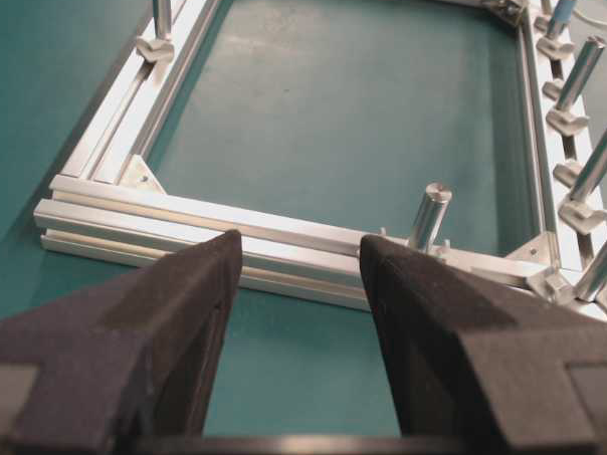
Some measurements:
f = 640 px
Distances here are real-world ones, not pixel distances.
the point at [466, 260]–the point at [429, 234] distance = 1.3 in.
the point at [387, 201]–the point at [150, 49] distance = 7.2 in.
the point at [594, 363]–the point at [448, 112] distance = 15.9 in.
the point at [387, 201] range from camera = 15.6 in.
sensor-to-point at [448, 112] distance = 18.1 in.
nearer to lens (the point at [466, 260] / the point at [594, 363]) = The point at [594, 363].
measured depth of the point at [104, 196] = 13.3 in.
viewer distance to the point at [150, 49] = 16.4 in.
